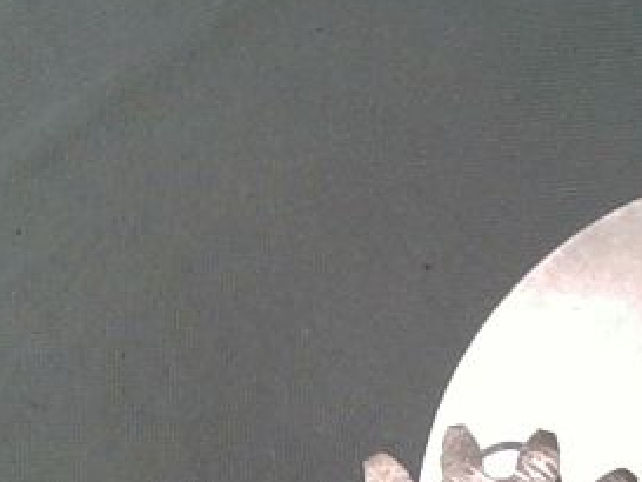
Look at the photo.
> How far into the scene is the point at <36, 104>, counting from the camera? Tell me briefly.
Depth: 19.2 centimetres.
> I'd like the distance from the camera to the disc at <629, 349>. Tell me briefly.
I'd say 14.5 centimetres.
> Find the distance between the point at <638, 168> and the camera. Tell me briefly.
I'd estimate 16.6 centimetres.
